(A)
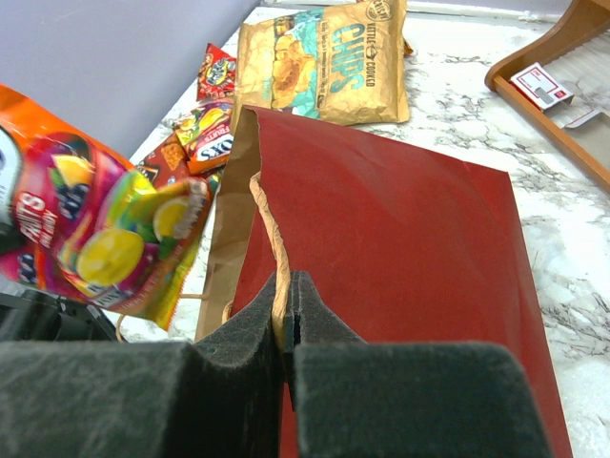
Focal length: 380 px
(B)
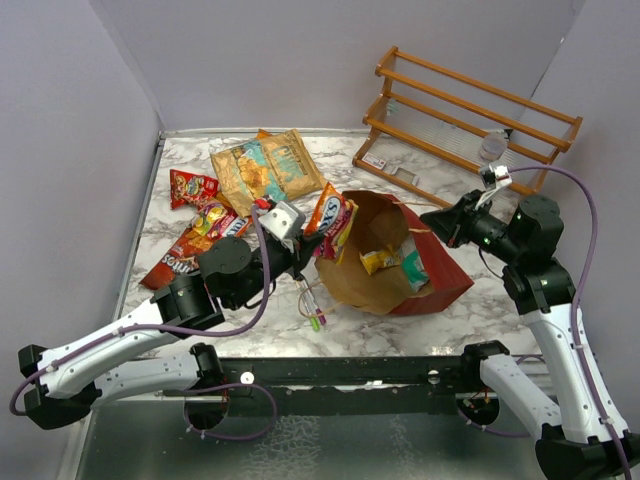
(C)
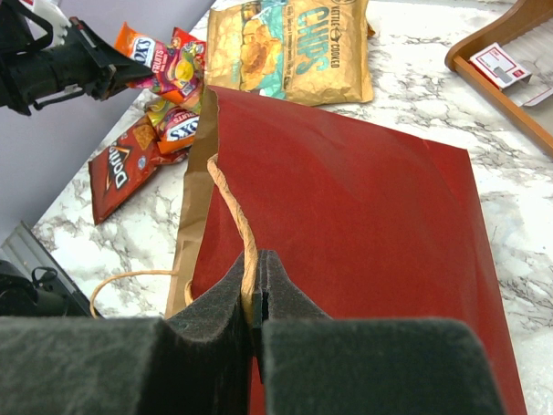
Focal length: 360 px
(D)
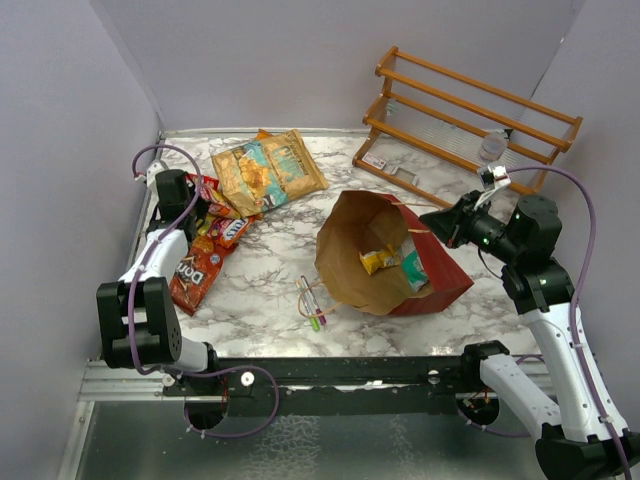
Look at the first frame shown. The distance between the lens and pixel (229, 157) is 31.4 cm.
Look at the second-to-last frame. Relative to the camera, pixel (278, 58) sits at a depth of 58.5 cm.
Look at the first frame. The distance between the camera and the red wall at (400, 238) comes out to 22.1 cm.
